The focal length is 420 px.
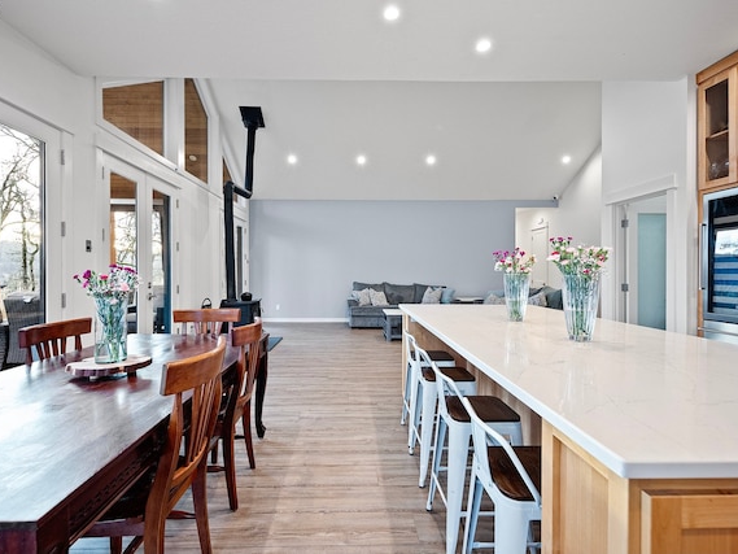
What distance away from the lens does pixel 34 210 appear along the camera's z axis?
2.79 meters

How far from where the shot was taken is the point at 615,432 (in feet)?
2.76

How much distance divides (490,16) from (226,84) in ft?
16.0

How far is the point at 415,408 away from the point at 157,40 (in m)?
2.86

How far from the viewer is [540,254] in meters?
10.00

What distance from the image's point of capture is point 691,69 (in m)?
3.20

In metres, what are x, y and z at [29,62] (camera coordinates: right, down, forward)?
(-2.20, -1.38, 2.64)

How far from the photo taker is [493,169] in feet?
27.1

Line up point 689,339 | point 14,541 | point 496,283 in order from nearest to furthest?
1. point 14,541
2. point 689,339
3. point 496,283

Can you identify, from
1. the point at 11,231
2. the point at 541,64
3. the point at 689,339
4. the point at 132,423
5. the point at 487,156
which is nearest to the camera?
the point at 132,423

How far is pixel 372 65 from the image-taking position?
10.2ft

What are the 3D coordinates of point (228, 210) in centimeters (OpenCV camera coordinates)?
(-205, -96, 606)

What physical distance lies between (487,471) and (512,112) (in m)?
7.00

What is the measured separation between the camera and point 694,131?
3.31 m

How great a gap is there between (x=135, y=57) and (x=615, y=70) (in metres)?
3.48

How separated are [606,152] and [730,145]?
1.76 m

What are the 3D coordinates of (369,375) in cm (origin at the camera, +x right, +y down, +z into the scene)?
(0, 110, 469)

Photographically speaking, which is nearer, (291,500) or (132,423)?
(132,423)

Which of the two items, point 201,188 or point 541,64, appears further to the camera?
point 201,188

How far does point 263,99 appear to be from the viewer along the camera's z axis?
657 centimetres

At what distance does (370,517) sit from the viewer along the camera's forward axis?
2.03 meters

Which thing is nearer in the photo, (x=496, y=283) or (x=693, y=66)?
(x=693, y=66)

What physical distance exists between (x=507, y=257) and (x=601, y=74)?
5.77 feet
